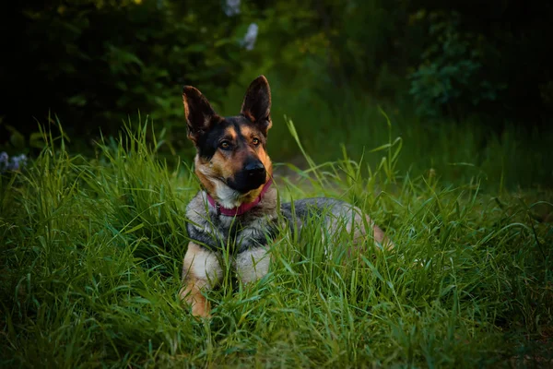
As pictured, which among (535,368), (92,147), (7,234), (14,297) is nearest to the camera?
(535,368)

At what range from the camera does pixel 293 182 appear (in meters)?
6.56

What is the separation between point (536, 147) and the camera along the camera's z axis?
6.16 meters

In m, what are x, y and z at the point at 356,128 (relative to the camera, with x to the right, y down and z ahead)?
(1.10, -0.77, 7.40)

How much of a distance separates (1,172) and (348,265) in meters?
3.35

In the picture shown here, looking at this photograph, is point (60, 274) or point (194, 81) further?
point (194, 81)

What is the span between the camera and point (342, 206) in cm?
398

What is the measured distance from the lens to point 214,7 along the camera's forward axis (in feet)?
22.2

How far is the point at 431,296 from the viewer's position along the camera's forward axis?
322cm

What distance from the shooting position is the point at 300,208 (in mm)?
4078

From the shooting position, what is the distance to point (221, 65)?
648 centimetres

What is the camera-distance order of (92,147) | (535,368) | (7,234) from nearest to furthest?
(535,368) → (7,234) → (92,147)

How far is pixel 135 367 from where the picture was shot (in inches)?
108

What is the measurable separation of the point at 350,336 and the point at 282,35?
7.54 metres

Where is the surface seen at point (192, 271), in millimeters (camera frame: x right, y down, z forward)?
(-531, 548, 3391)

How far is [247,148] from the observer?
3.49m

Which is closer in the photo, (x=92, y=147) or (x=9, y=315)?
(x=9, y=315)

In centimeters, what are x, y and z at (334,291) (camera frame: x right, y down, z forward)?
(35, 65, 324)

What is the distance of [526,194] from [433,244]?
7.06 feet

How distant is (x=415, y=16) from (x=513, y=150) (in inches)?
111

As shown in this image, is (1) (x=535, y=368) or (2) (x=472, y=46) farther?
(2) (x=472, y=46)

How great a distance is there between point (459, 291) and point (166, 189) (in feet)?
6.95

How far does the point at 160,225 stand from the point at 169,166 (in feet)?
8.23
